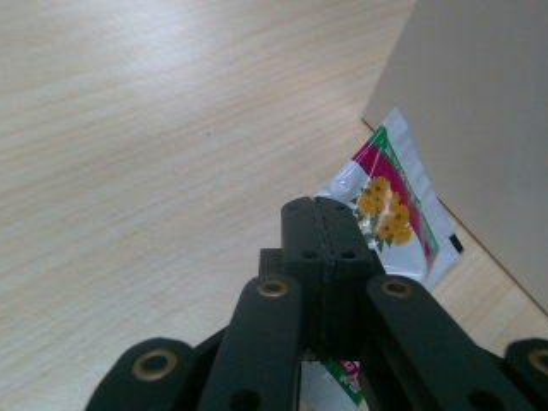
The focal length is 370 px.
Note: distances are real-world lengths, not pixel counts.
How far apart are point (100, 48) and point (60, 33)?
2.2 cm

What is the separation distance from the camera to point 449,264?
0.151 metres

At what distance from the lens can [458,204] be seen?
159 millimetres

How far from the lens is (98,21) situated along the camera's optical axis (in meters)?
0.192

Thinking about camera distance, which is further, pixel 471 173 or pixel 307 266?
pixel 471 173

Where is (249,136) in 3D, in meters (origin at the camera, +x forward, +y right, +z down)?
(0.170, -0.011, -0.032)

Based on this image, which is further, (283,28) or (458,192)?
(283,28)

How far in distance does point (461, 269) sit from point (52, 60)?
206mm

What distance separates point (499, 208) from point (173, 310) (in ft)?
0.419

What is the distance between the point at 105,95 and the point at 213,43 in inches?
2.49

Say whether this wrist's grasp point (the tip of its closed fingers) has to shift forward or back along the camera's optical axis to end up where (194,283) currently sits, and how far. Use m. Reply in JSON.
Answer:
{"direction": "forward", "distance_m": 0.020}

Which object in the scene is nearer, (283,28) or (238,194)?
(238,194)

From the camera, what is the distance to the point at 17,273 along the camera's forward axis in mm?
126

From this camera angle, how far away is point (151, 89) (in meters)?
0.175

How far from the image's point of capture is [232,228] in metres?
0.146

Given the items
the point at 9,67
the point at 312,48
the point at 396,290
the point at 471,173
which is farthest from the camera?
the point at 312,48

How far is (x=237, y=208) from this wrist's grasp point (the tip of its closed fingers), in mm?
46

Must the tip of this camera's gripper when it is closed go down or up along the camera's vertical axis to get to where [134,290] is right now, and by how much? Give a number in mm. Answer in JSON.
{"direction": "down", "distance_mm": 22}

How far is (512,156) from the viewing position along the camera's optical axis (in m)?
0.129

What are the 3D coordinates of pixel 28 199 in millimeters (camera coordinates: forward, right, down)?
(140, -92, -2)

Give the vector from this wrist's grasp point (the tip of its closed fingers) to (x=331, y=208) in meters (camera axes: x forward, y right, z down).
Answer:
(0.001, 0.007, -0.007)

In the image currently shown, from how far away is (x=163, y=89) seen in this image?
176mm

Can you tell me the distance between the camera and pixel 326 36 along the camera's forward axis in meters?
0.215

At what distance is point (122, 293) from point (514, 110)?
0.479 feet

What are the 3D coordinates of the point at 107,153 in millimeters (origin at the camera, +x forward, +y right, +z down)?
(155, -69, -22)

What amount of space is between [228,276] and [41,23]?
16.1 cm

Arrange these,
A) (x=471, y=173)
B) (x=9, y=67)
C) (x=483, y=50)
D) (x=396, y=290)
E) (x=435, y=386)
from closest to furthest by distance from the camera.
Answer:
(x=435, y=386)
(x=396, y=290)
(x=483, y=50)
(x=471, y=173)
(x=9, y=67)
